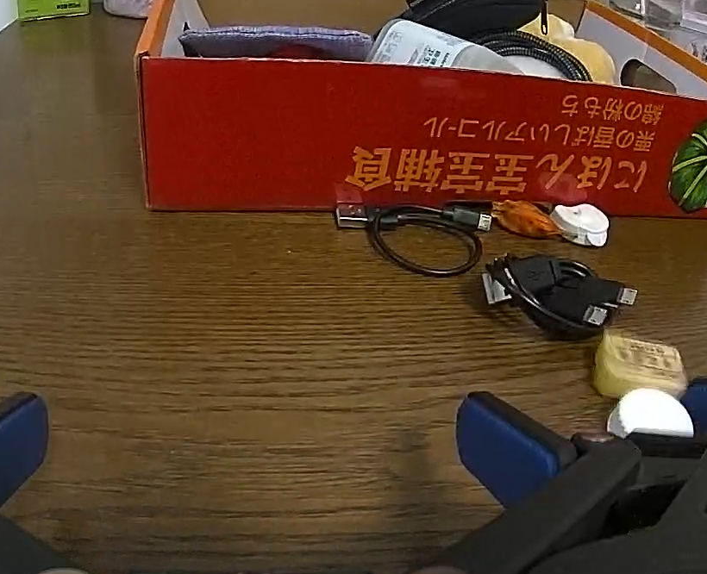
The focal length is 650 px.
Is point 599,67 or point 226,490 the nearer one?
point 226,490

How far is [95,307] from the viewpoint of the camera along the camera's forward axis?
0.220 m

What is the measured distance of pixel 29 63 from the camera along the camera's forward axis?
0.428m

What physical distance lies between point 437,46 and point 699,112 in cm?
14.0

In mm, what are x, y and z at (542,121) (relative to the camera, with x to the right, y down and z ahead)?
(86, -72, 274)

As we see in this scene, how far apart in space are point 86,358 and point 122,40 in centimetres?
37.8

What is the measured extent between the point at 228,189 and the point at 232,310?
0.067m

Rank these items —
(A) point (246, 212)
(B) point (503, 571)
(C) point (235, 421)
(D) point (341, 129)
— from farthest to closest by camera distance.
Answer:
(A) point (246, 212)
(D) point (341, 129)
(C) point (235, 421)
(B) point (503, 571)

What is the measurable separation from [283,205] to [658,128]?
188 millimetres

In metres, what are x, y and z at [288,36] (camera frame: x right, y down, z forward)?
(-0.031, -0.126, 0.307)

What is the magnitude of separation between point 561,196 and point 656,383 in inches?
4.97

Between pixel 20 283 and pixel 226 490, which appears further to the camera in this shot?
pixel 20 283

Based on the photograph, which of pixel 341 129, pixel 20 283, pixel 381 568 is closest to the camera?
pixel 381 568

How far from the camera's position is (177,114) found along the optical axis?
24.5 centimetres

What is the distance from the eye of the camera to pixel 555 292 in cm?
24.2

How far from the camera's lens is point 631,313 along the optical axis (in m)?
0.256

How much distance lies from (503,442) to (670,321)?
168 millimetres

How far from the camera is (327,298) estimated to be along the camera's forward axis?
0.242m

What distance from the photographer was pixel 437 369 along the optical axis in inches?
8.57

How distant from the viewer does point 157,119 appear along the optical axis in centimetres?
24.5

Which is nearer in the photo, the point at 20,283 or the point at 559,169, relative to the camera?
the point at 20,283

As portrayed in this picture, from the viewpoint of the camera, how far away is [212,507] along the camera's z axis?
0.537 ft

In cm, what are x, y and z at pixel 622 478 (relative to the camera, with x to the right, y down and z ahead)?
(4.1, 2.9, 8.8)
